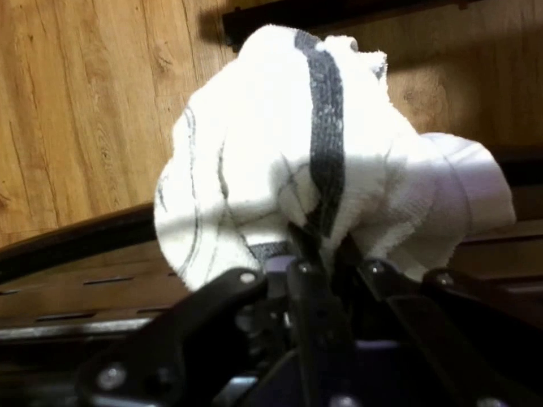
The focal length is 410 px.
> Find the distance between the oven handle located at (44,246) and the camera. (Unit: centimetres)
Approx. 24.4cm
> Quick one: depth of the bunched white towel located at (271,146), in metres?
Approx. 0.152m
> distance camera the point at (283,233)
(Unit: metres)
Approx. 0.155m
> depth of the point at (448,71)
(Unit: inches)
Approx. 39.3in
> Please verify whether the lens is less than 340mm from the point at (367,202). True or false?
True
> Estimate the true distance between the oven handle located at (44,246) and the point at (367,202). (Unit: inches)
Approx. 7.8in
